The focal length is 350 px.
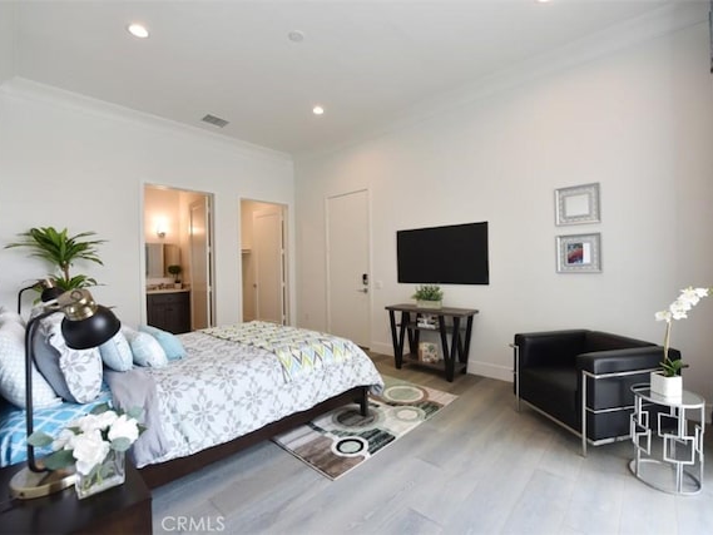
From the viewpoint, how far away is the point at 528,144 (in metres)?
3.36

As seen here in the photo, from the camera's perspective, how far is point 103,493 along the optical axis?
1.12 m

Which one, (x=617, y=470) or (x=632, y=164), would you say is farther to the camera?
(x=632, y=164)

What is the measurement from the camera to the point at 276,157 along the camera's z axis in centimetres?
572

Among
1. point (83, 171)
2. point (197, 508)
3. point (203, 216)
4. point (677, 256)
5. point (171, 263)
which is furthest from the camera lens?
point (171, 263)

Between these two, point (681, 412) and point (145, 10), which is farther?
point (145, 10)

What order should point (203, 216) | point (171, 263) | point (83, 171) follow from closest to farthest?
point (83, 171), point (203, 216), point (171, 263)

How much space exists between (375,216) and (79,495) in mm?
4097

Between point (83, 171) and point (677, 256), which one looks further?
point (83, 171)

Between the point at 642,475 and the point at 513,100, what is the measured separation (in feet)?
10.8

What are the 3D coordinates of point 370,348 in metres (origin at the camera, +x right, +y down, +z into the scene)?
(0.21, 1.15, 4.91)

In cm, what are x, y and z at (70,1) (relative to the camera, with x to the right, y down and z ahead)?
(-198, -185, 252)

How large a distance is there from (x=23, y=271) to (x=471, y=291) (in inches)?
181

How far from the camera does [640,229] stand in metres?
2.74

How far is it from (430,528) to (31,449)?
161 centimetres

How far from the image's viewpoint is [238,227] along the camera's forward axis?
5297 millimetres

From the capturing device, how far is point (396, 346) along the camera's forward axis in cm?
417

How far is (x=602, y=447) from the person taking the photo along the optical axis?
2251 mm

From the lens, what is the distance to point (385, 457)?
7.34ft

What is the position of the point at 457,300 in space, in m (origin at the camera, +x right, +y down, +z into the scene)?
(1.19, 0.38, 3.95)

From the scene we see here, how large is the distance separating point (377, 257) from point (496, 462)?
9.93ft

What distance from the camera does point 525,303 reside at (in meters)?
3.42

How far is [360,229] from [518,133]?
237 cm
